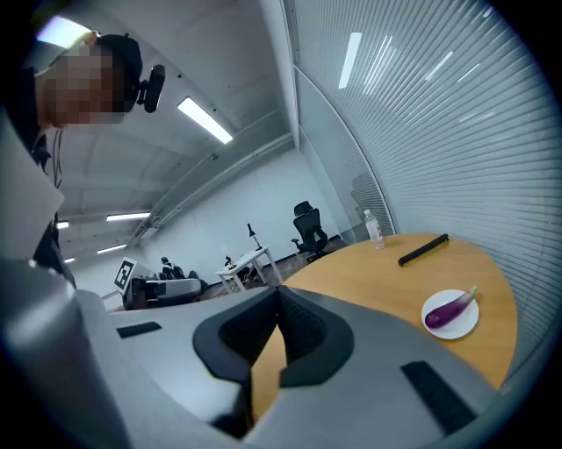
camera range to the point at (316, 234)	2.3 meters.
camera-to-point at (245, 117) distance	2.6 meters.
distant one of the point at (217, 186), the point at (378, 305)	The point at (217, 186).
